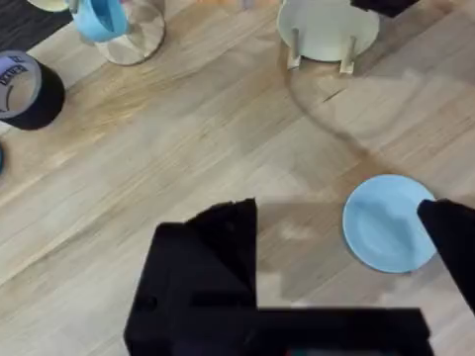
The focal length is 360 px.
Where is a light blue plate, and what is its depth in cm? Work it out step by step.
Pixel: (388, 238)
Edges: (387, 175), (389, 272)
Size in the image = √((389 - 387)² + (272 - 175)²) = 97 px
Actual size ≈ 11.3 cm
Distance = focal length × actual size / size in the image = 360 × 11.3 / 97 = 41.9 cm
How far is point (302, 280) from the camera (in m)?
0.430
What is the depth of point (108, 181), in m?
0.475
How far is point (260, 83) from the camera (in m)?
0.477
